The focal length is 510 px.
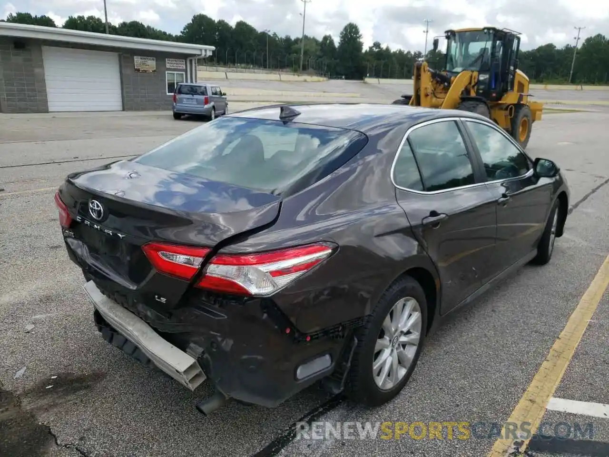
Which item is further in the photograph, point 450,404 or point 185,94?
point 185,94

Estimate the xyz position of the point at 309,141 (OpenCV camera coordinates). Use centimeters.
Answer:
(3, -51, 297)

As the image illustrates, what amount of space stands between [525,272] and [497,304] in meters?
0.95

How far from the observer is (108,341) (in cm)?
279

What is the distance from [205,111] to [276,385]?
21282 millimetres

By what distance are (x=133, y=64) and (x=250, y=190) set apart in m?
28.5

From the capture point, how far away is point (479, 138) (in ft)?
12.6

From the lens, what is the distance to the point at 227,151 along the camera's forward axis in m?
3.12

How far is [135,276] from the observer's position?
2367 millimetres

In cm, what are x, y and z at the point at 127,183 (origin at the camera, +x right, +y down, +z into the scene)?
(-92, -23, 266)

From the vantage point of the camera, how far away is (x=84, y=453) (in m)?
2.40

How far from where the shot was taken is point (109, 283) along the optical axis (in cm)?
250

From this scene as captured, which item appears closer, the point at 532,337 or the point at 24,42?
the point at 532,337

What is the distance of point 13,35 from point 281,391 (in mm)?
26003

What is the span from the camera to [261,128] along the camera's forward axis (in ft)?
10.8

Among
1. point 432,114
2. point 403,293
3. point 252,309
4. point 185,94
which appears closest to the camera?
point 252,309

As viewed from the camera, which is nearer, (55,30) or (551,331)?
(551,331)

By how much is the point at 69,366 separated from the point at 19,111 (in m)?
25.0

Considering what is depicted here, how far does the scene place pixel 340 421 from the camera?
2.69m

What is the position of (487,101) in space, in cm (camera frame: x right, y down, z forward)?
(511, -354, 1427)

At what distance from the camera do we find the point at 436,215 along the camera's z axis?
117 inches

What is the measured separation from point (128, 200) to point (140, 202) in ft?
0.22

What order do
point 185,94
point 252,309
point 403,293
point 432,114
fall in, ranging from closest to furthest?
point 252,309 < point 403,293 < point 432,114 < point 185,94
